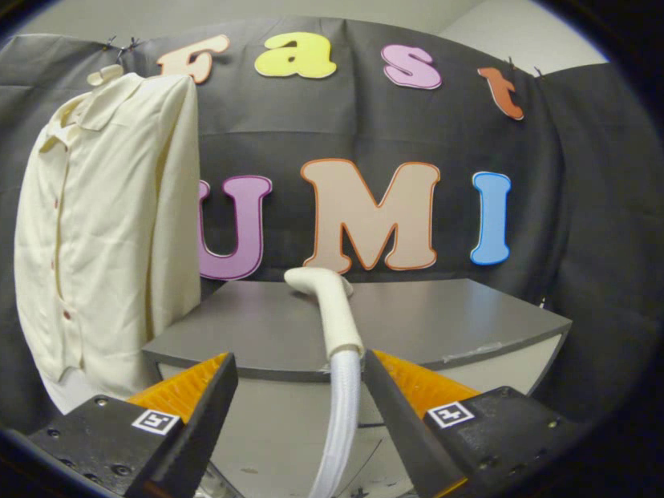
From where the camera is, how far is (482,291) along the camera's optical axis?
44.3cm

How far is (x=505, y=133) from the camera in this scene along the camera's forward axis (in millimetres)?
618

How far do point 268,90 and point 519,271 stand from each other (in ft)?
3.112

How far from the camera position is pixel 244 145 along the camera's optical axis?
55.7 centimetres

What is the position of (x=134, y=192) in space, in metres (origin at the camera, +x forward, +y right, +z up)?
(0.228, -0.220, 0.074)

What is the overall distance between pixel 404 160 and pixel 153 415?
677mm

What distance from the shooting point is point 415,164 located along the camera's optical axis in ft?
1.987

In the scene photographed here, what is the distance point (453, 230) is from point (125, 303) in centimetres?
70.6

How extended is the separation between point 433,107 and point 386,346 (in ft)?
2.285

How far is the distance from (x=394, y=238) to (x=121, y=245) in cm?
56.3

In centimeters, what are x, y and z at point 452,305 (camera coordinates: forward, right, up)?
(37.2, 19.0, -10.1)

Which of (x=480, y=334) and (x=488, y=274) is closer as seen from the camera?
(x=480, y=334)

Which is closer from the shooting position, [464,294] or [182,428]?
[182,428]

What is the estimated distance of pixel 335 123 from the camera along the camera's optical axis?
57.3 centimetres

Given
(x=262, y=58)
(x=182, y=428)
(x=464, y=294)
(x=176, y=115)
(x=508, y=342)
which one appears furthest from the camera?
(x=262, y=58)

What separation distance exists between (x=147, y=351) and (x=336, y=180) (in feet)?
1.756

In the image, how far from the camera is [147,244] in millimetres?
247

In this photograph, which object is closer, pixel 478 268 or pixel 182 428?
pixel 182 428

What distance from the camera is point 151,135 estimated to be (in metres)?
0.232

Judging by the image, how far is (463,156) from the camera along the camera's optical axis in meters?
0.614

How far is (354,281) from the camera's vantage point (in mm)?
644

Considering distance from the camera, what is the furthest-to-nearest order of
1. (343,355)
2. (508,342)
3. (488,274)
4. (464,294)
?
1. (488,274)
2. (464,294)
3. (508,342)
4. (343,355)

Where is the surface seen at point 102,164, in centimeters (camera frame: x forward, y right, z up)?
(21.9, -28.5, 12.4)
